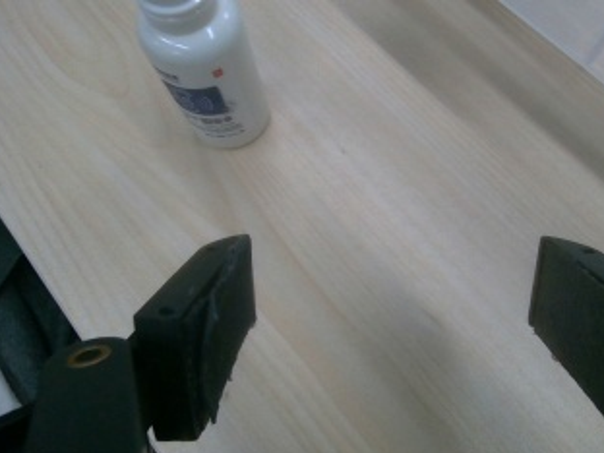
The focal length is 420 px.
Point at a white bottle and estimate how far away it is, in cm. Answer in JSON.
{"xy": [196, 45], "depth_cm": 11.6}
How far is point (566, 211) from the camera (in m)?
0.159
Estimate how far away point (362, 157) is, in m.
0.164
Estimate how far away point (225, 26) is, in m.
0.118
